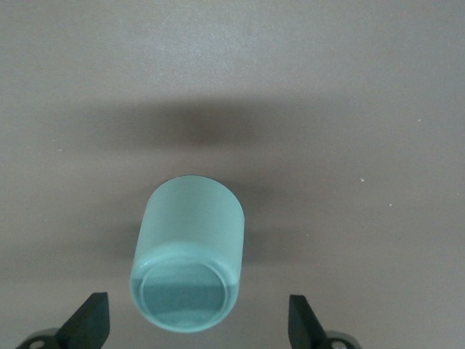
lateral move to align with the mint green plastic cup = 0.007m left
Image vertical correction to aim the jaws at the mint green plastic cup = Up
